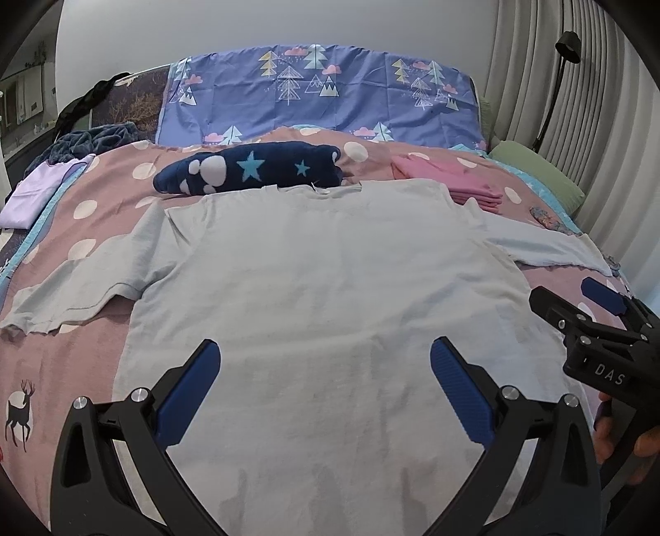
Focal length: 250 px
Input: Can you see a pale grey long-sleeved shirt? Write 1 for yes and 0 for no.
Output: 1
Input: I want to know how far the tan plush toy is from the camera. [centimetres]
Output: not in view
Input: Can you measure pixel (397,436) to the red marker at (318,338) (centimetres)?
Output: not found
Input: Where in the image can you see the navy star-patterned folded garment?
Output: (252,171)
